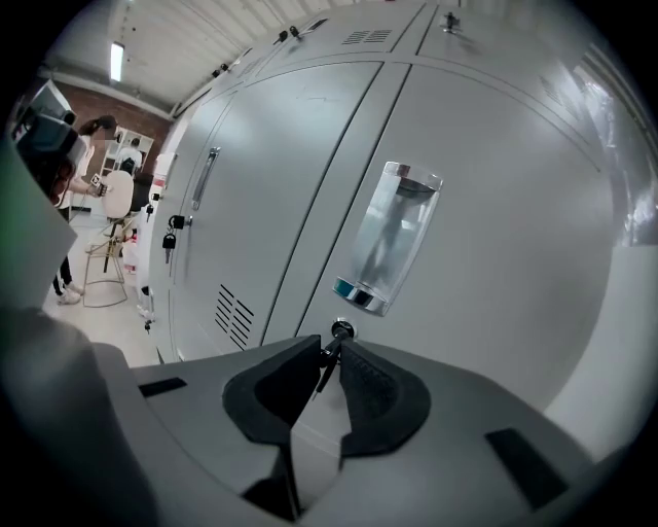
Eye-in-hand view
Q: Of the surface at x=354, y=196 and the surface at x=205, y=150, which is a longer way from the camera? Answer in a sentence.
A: Ranking the surface at x=354, y=196 and the surface at x=205, y=150 by depth, the farther comes out as the surface at x=205, y=150.
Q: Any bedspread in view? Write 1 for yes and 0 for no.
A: 0
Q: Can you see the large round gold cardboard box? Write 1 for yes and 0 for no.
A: 0
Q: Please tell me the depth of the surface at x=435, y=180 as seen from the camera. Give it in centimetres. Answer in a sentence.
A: The camera sees the surface at x=435, y=180 at a depth of 8.7 cm.
